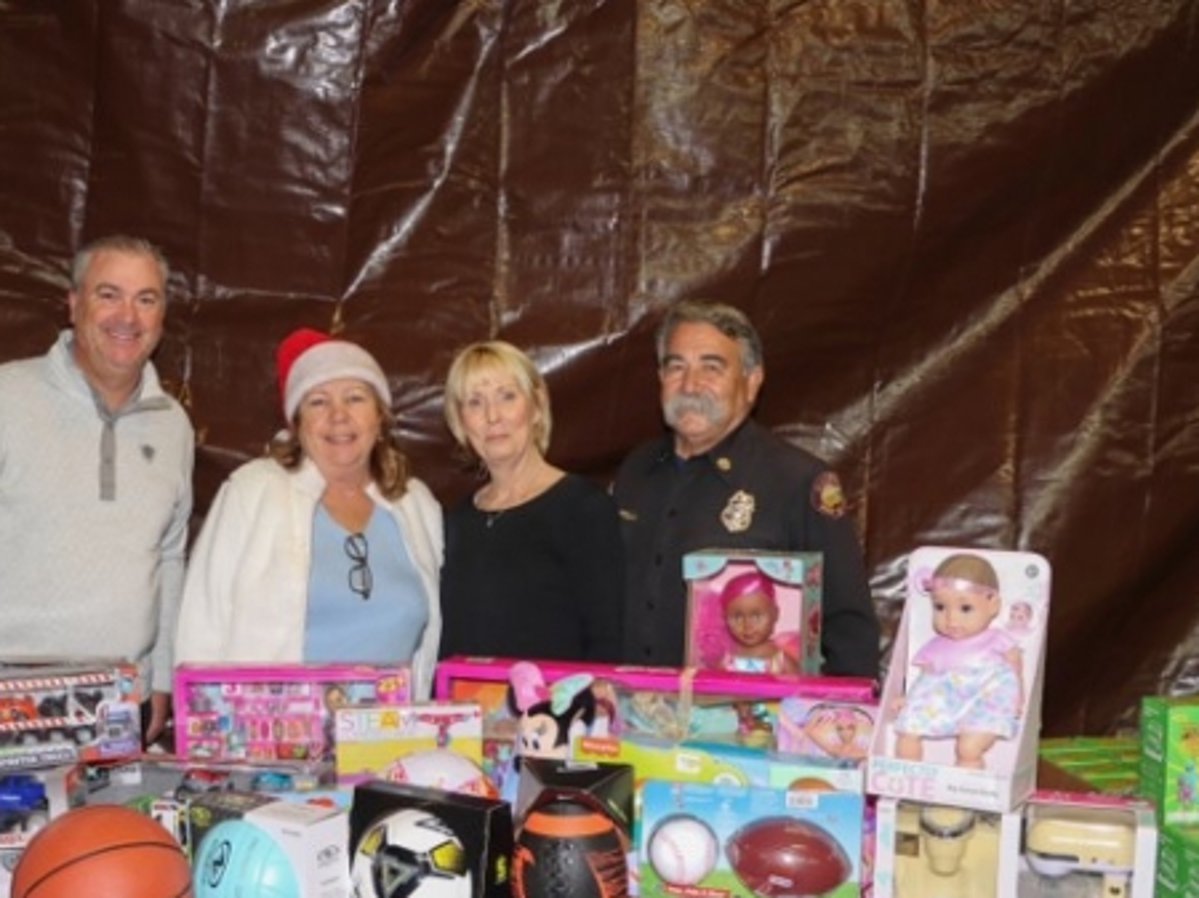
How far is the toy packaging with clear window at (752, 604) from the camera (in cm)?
317.4
